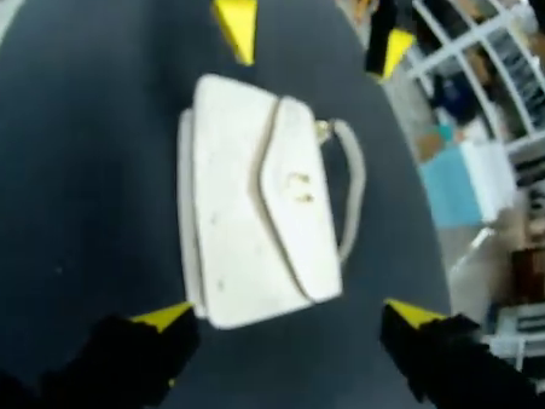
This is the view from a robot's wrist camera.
In the actual world, the point at <430, 230> is how far from the point at <475, 284>? Reply in plain English.
The direct distance between the point at <430, 230> and the point at <475, 284> works out to 2929 mm.
Checking: how far is the point at <430, 230> from my camera right now? Reply in plain English.
Seen from the camera, the point at <430, 230> lies at a depth of 413 mm.
What's the distance from my viewpoint to the point at <145, 92>? Reply in plain English.
The depth of the point at <145, 92> is 226 mm.
Of the two, the point at <96, 99> and the point at <334, 165>, which is closest to the camera? Reply in plain English.
The point at <96, 99> and the point at <334, 165> differ in depth, and the closer of them is the point at <96, 99>.
